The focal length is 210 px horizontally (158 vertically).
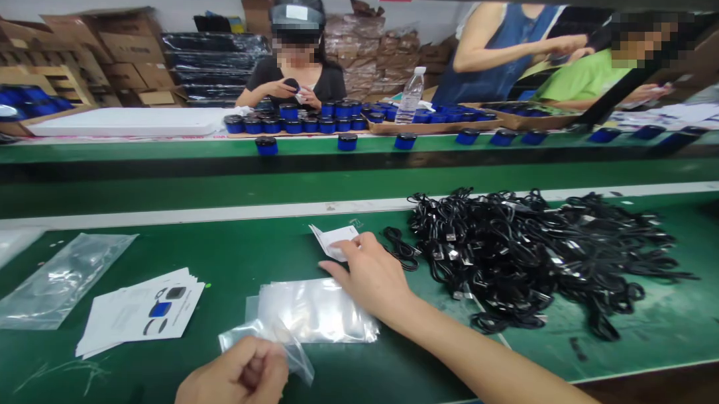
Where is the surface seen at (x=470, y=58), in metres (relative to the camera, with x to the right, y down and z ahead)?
(0.417, -0.722, 0.832)

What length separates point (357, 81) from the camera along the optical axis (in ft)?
8.929

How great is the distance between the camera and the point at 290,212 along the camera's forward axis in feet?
1.249

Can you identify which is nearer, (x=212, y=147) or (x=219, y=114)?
(x=212, y=147)

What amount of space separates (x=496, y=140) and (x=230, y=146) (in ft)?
2.914

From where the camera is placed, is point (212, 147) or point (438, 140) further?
point (438, 140)

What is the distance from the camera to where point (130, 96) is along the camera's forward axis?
90.10 inches

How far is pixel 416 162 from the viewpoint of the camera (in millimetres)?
1121

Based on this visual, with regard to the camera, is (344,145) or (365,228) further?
(344,145)

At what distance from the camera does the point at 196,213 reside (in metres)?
0.352

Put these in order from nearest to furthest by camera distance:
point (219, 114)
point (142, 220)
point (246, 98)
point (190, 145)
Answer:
point (142, 220), point (190, 145), point (219, 114), point (246, 98)

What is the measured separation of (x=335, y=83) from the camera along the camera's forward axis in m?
0.913

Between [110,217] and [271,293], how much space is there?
0.377 meters

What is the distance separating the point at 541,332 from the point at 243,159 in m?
0.775

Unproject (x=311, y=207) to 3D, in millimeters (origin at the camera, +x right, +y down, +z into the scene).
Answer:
(-96, 14, 401)

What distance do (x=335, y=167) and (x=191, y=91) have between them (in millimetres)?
2499

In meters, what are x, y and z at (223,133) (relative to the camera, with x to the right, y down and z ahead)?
(-0.481, -0.319, 0.660)

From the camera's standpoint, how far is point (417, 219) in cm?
38.2

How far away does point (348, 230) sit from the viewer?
1.183 feet

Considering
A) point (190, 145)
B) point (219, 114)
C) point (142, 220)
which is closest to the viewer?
point (142, 220)

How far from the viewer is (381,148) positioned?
2.317 feet

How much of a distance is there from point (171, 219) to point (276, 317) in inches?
11.59

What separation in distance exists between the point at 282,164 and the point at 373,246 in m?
0.590
